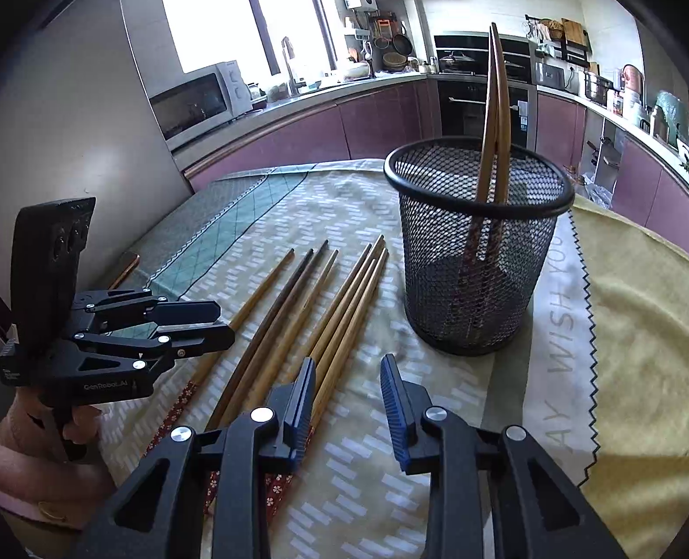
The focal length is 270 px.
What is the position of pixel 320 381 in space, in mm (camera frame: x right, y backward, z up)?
(-14, -144, -57)

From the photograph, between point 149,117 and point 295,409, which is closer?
point 295,409

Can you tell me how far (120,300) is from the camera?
0.16 meters

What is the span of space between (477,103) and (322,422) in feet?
7.72

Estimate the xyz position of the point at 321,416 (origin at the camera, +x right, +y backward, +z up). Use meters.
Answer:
(-0.013, -0.131, -0.073)

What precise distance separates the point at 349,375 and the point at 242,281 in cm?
13.7

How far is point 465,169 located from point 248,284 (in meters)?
0.19

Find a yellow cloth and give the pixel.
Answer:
[642, 329]

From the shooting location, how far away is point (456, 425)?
0.07m

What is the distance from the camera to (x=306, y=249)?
242mm

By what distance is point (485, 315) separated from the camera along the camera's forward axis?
0.384 ft

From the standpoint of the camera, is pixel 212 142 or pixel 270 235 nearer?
pixel 270 235

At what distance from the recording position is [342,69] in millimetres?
1592

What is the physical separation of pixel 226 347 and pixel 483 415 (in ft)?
0.53

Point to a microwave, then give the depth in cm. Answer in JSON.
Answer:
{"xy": [199, 105], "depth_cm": 66.0}

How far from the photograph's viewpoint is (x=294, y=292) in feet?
0.67

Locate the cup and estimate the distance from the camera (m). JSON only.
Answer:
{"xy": [475, 241], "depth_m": 0.090}

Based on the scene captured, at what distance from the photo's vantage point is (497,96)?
103mm

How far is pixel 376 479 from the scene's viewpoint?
101 millimetres

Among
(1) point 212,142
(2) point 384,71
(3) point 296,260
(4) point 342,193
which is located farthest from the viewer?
(2) point 384,71
